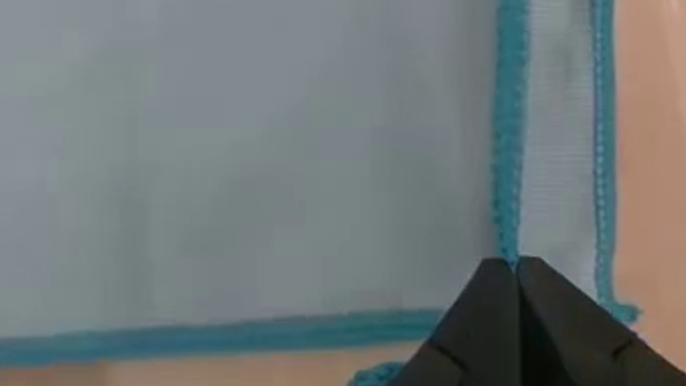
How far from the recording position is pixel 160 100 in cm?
14.2

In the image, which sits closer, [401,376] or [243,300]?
[401,376]

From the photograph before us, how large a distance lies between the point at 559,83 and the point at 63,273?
113 mm

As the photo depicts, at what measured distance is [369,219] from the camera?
0.145 m

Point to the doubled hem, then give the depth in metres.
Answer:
[553,199], 0.146 metres

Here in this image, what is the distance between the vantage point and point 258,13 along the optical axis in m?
0.141

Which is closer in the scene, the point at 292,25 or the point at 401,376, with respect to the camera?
the point at 401,376

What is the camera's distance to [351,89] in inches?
5.64

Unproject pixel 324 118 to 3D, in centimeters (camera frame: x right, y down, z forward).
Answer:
(-0.3, -1.6, 14.3)

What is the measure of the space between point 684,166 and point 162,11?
12.2 cm

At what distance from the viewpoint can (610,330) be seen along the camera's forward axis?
7.5 cm

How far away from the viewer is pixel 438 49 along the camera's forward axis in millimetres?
143

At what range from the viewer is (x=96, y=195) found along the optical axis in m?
0.142

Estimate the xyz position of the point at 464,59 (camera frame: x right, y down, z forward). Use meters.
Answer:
(0.027, -0.030, 0.144)

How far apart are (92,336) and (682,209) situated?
0.134 m

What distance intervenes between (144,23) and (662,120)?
0.117 m

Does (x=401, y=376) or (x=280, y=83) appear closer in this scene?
(x=401, y=376)

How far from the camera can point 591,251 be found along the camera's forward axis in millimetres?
147
